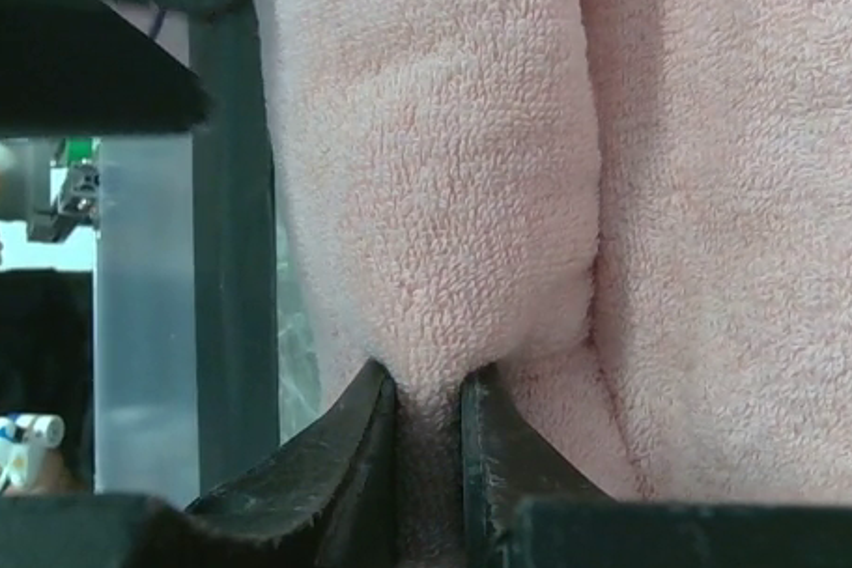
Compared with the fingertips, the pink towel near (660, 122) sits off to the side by 0.044 meters to the right.
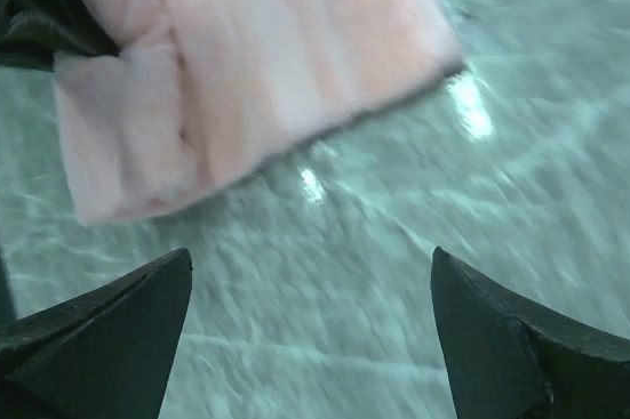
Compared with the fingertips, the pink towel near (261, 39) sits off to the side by 0.040 meters to the left.
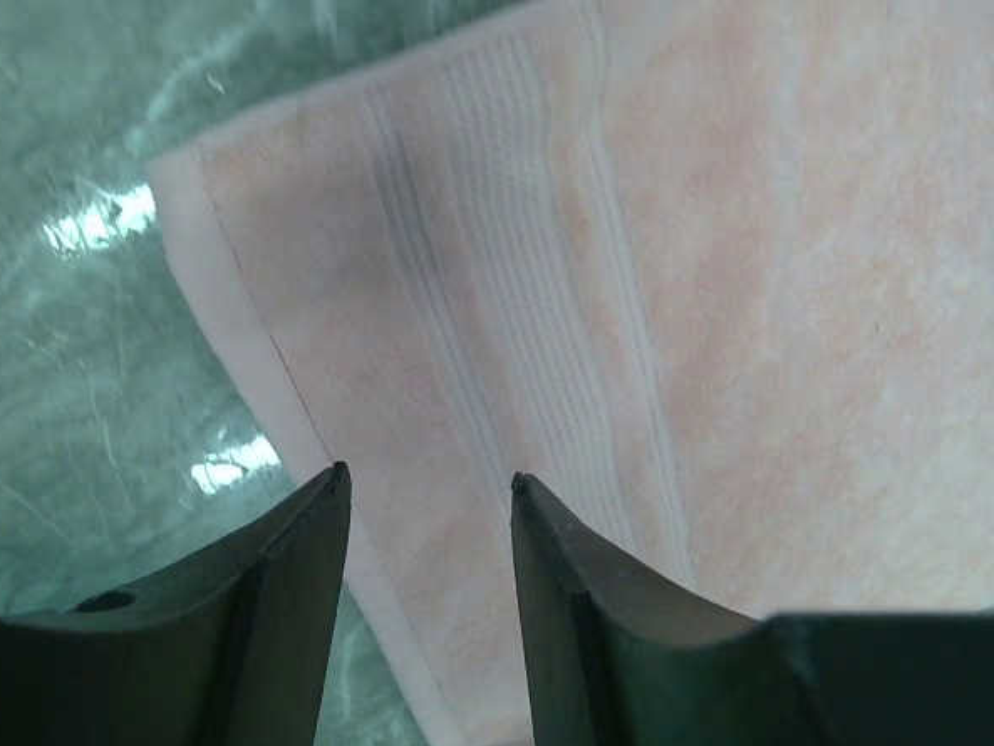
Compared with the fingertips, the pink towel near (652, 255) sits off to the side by 0.073 meters to the right.
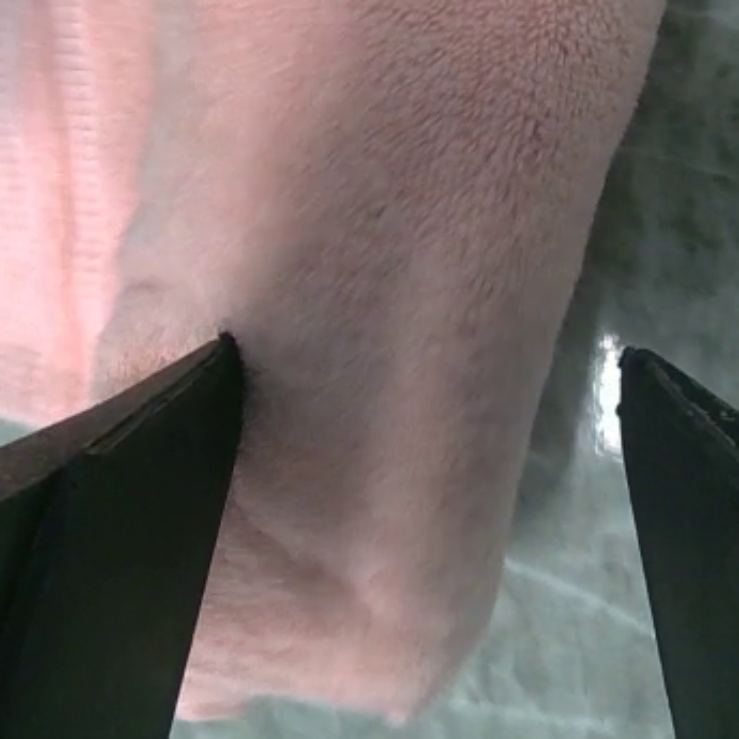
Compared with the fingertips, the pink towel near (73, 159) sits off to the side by 0.098 meters to the left.
